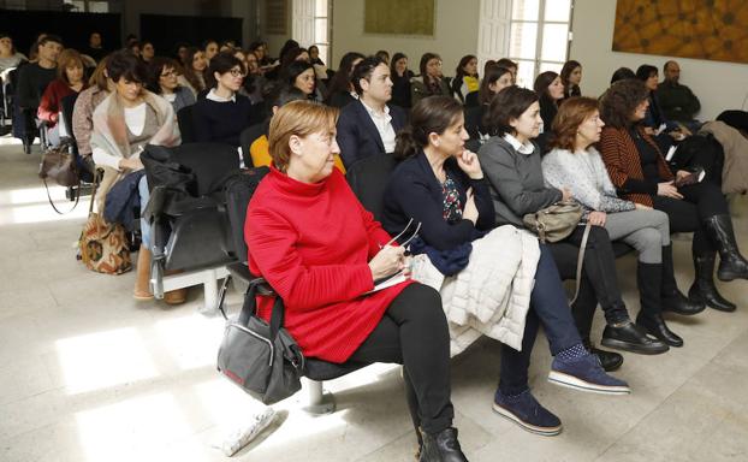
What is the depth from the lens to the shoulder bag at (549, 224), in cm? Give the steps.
Opposite edges: (527, 228), (582, 207)
True span across the line of sight ≈ 24.4 cm
Span in the image = √((582 - 527)² + (228 - 207)²) = 59 px
Focal length ≈ 700 px
Depth = focal length × true span / span in the image = 700 × 24.4 / 59 = 289.5 cm
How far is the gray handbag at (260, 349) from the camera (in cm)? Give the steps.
Opposite edges: (261, 279), (261, 403)
True span across the line of sight ≈ 35.4 cm
Span in the image = 403 - 279 = 124 px
Depth = focal length × true span / span in the image = 700 × 35.4 / 124 = 199.8 cm
